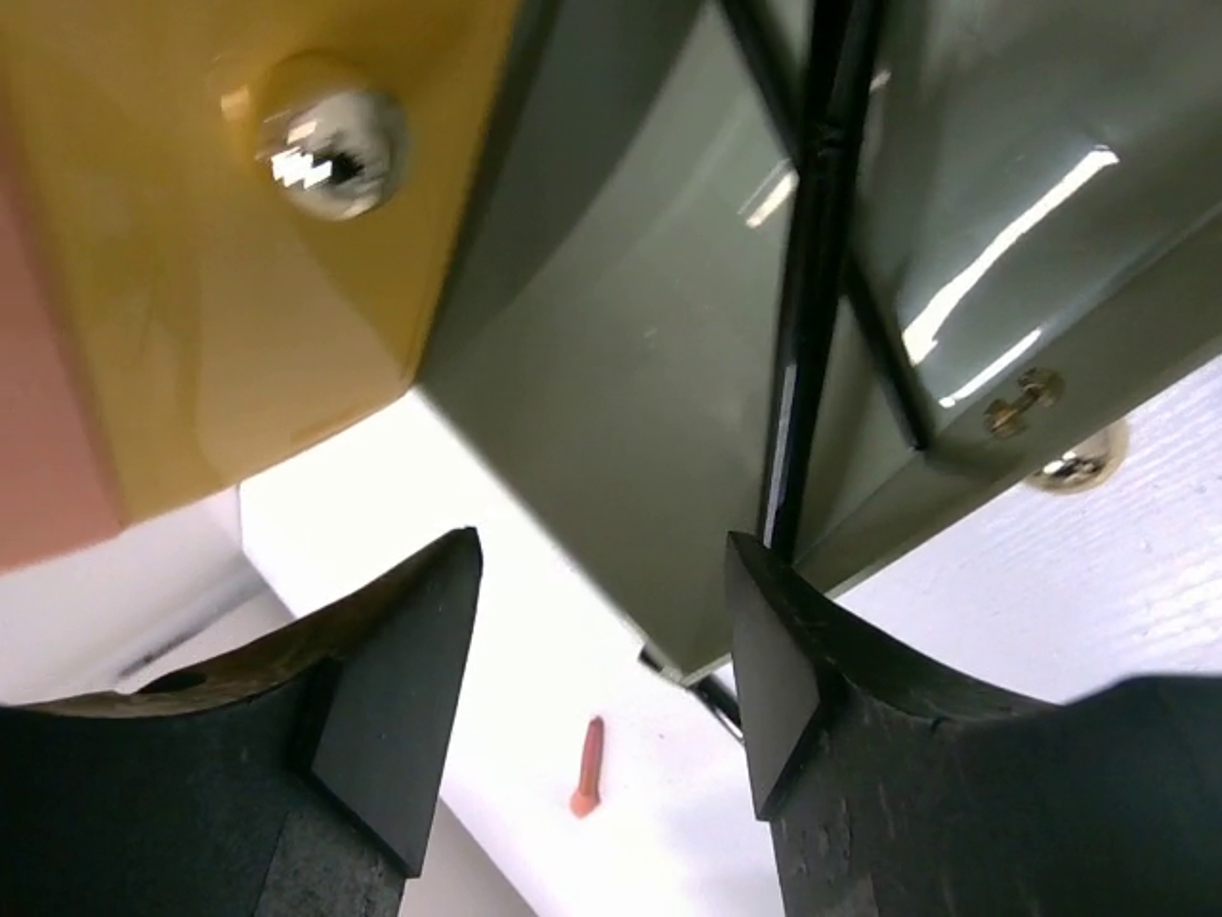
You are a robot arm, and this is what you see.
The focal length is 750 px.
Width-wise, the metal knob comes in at 2.1 centimeters.
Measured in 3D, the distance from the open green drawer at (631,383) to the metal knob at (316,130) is 12.2 centimeters.
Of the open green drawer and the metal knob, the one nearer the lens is the metal knob.
